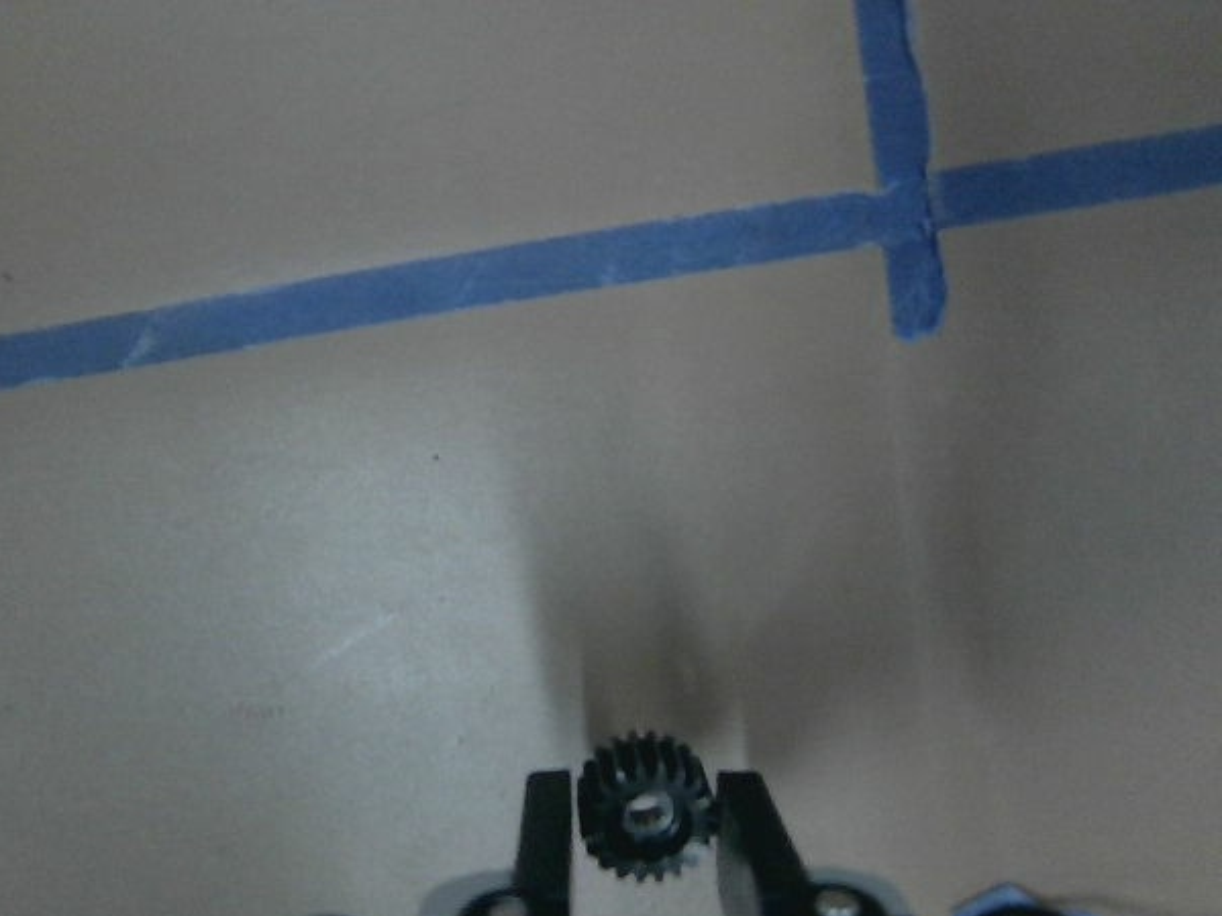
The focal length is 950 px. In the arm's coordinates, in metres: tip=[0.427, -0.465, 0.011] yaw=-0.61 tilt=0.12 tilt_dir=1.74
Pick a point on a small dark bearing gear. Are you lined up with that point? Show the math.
Small dark bearing gear: at (643, 790)
Spot straight below the gripper: (643, 831)
Offset right in the picture ≈ 0.000 m
Offset up in the picture ≈ 0.012 m
Picture right, in the arm's axes = (cos(yaw), sin(yaw)) = (cos(-0.61), sin(-0.61)) = (0.820, -0.573)
Picture up, in the arm's axes = (-sin(yaw), cos(yaw)) = (0.573, 0.820)
Move = offset right × picture right + offset up × picture up = 0.000 × (0.820, -0.573) + 0.012 × (0.573, 0.820) = (0.007, 0.010) m
Goal = tip + move = (0.427, -0.465) + (0.007, 0.010) = (0.434, -0.455) m
Length of the move = √(0.007² + 0.010²) = 0.012 m
Lined up (within 0.02 m)? 0.012 < 0.02, so yes
